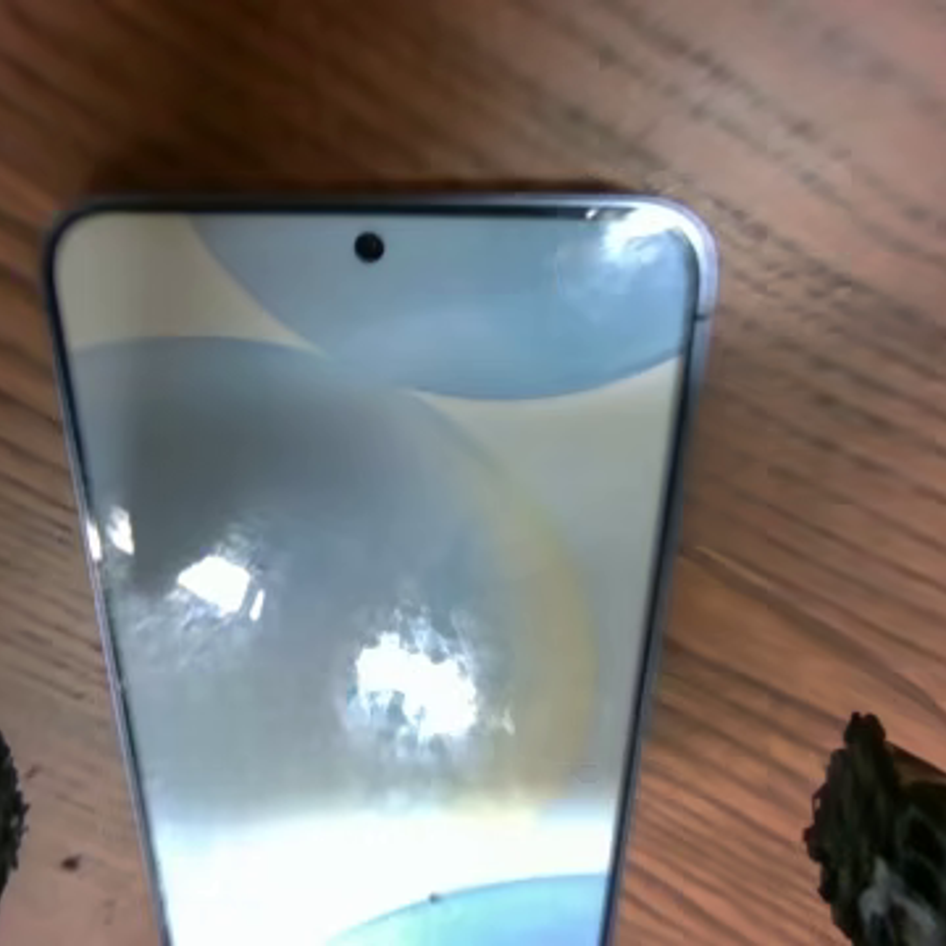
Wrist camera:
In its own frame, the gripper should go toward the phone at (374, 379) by 0.006 metres to the left and 0.036 metres up.
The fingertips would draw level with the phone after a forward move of 0.029 metres.
